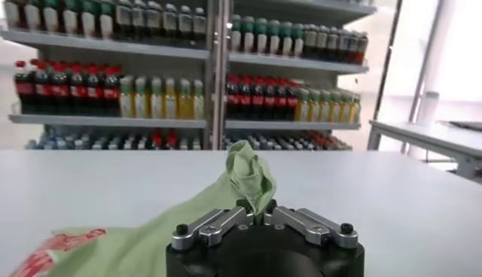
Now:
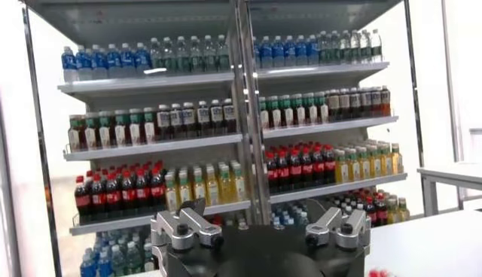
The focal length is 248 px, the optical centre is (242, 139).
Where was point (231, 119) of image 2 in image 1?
[200, 32]
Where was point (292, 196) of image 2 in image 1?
[249, 124]
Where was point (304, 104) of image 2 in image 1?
[280, 33]
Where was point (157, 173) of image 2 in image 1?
[112, 75]
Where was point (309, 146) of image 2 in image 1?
[276, 79]
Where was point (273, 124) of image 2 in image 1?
[244, 48]
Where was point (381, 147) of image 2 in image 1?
[344, 94]
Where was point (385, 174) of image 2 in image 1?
[341, 121]
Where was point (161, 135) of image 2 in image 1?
[119, 34]
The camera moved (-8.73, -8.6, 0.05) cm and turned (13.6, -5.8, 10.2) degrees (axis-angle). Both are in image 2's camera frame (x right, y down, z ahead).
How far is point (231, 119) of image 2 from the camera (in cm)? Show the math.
Same point in image 1: (200, 32)
Lens distortion: small
With the camera's turn undone = (200, 32) rotated by (-13.6, 5.8, -10.2) degrees = (216, 103)
Parallax in y = 103 − 119 = -16 px
Pixels from centre = 103 − 139 = -36 px
Depth = (focal length × move down − pixels from centre × move ahead) ÷ parallax = (248 × (-8.6) − (-36) × 0.05) ÷ (-16) = (-2132.8 − (-1.8)) ÷ (-16) = -2131 ÷ (-16) = 133.2 cm
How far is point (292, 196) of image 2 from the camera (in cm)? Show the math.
Same point in image 1: (249, 124)
Lens distortion: small
With the camera's turn undone = (249, 124) rotated by (-13.6, 5.8, -10.2) degrees = (277, 180)
Parallax in y = 180 − 196 = -16 px
Pixels from centre = 180 − 139 = 41 px
Depth = (focal length × move down − pixels from centre × move ahead) ÷ parallax = (248 × (-8.6) − 41 × 0.05) ÷ (-16) = (-2132.8 − 2.05) ÷ (-16) = -2134.85 ÷ (-16) = 133.4 cm
